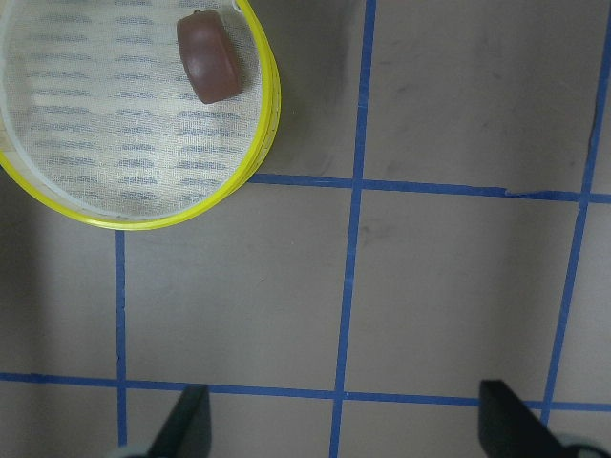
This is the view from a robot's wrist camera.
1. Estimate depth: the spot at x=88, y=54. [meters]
0.343 m
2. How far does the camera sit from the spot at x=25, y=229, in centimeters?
45.9 cm
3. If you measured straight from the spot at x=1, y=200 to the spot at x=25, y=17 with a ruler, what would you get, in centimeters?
20.9 cm
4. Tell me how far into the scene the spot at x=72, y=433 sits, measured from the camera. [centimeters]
50.6 cm
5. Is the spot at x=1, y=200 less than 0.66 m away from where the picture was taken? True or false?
True
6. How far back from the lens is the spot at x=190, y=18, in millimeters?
310 mm
